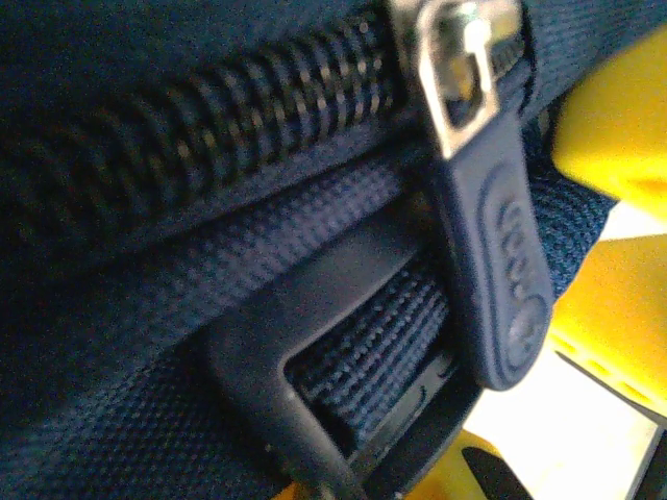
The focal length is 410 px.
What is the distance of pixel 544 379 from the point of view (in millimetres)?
201

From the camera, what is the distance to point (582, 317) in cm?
12.4

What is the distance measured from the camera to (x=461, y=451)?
63 millimetres

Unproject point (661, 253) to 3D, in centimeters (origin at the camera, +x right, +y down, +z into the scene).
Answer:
(10.3, 0.0, 12.4)

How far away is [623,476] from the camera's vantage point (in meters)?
0.231

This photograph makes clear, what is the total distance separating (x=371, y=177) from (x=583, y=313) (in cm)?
10.3

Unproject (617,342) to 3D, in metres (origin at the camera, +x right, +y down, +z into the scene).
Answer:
(0.085, 0.026, 0.119)

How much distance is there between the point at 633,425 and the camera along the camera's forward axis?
240 mm

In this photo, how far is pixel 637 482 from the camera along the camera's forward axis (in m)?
0.238

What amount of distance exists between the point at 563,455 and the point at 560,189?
18.7 centimetres

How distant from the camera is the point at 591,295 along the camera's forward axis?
0.126 meters

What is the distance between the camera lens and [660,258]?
0.124 meters

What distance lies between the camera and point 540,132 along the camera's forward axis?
2.98 inches

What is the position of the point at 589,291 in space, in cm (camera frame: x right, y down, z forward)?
(8.2, 1.2, 12.6)

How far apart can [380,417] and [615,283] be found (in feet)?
0.350
